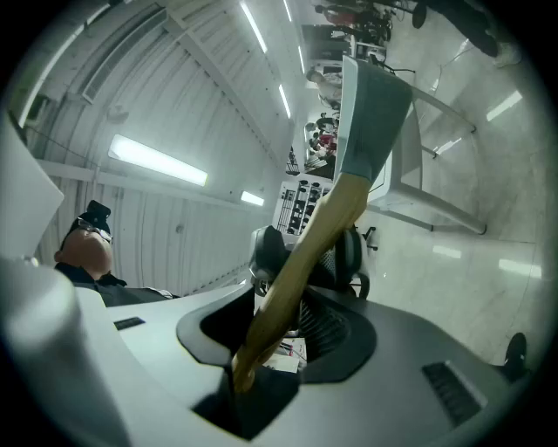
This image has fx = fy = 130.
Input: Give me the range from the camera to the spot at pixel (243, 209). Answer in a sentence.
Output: Its depth is about 330 centimeters.
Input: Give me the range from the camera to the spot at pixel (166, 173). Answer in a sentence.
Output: Its depth is about 108 centimeters.
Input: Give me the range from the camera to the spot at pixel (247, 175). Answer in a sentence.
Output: Its depth is about 326 centimeters.
